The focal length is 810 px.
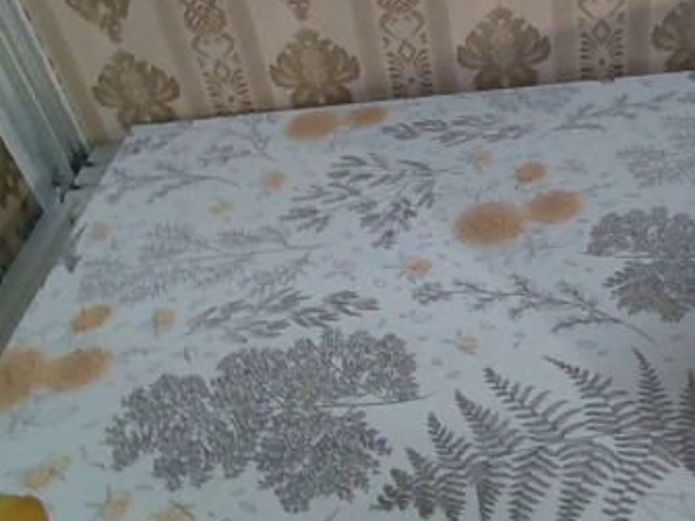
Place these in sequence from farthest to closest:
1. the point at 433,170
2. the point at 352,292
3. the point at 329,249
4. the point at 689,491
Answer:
the point at 433,170, the point at 329,249, the point at 352,292, the point at 689,491

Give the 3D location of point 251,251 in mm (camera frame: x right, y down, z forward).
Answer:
(-57, -6, 501)

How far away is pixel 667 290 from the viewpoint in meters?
0.404

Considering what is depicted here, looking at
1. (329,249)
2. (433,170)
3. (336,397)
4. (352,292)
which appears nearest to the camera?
(336,397)

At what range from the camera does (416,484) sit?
1.161 ft

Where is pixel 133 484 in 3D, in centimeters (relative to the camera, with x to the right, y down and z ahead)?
(-9.8, 10.3, 38.7)

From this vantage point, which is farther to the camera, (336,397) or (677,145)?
(677,145)

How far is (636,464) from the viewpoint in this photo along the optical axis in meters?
0.336

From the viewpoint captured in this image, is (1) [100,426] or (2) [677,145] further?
(2) [677,145]

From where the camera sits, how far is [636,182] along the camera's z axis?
1.556 ft

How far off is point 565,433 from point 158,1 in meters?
0.421

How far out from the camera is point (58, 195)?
2.183 feet

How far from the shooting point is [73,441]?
415 mm

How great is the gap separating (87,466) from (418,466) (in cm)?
16.1

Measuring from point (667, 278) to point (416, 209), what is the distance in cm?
15.8

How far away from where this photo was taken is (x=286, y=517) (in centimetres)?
35.6

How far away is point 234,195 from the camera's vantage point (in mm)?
549

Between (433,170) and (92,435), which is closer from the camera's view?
(92,435)

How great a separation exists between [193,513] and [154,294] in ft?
0.519

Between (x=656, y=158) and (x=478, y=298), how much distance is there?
16.1 centimetres

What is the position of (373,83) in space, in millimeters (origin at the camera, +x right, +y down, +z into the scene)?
(20, -134, 610)

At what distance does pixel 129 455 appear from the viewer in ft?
1.315

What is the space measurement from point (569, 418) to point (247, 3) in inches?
14.91
